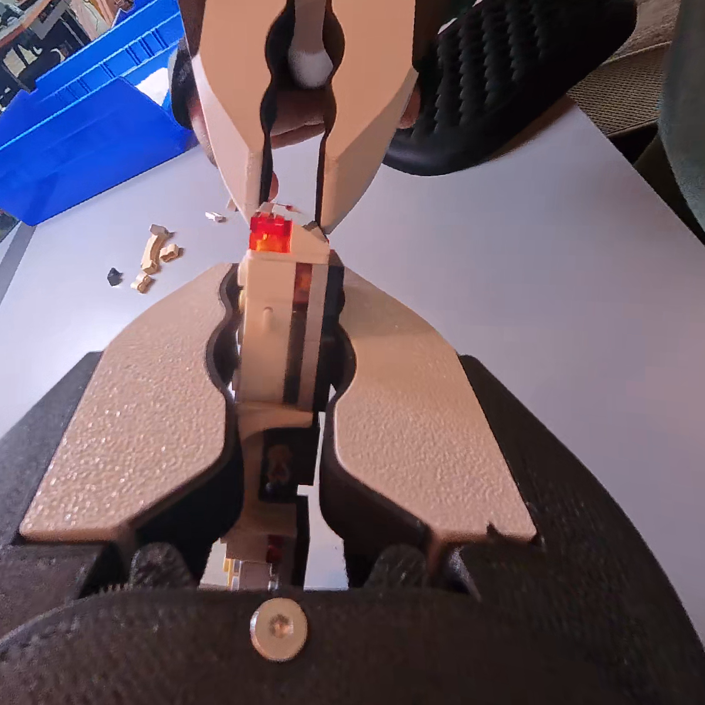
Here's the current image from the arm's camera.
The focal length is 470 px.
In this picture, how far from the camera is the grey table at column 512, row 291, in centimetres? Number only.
24.8
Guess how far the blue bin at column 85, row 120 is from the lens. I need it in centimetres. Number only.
43.3
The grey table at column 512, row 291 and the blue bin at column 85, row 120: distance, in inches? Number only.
17.8
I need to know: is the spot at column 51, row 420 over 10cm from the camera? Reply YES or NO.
NO
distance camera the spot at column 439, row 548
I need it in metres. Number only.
0.068
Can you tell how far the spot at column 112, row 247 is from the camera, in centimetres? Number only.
44.3
